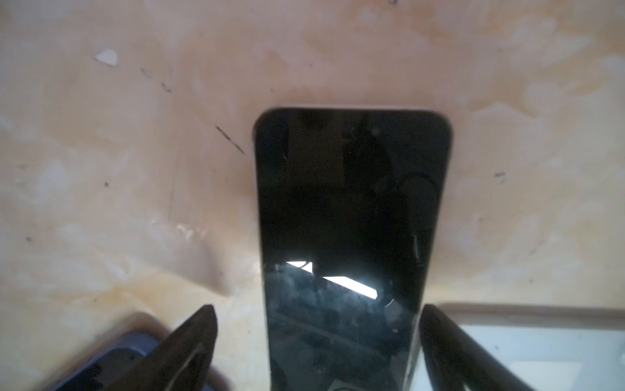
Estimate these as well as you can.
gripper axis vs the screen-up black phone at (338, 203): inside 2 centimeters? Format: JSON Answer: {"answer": false}
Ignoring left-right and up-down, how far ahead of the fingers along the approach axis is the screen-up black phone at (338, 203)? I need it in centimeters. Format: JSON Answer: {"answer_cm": 1.8}
